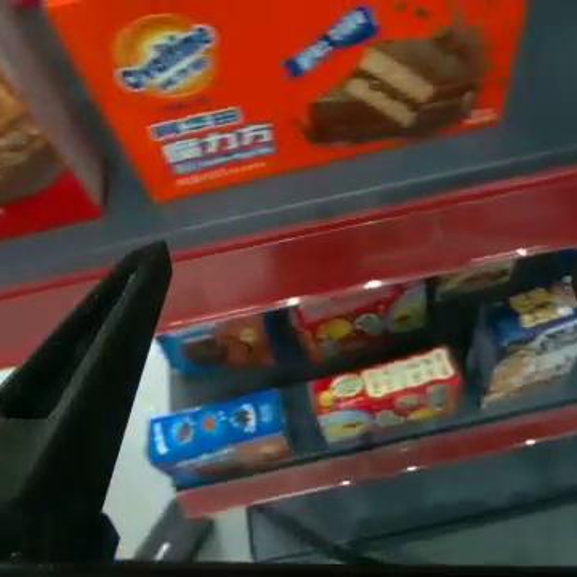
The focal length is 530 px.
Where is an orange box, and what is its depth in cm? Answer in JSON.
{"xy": [250, 90], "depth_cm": 21.2}
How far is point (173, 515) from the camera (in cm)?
98.1
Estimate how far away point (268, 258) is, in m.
0.244
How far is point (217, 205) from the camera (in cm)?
24.5
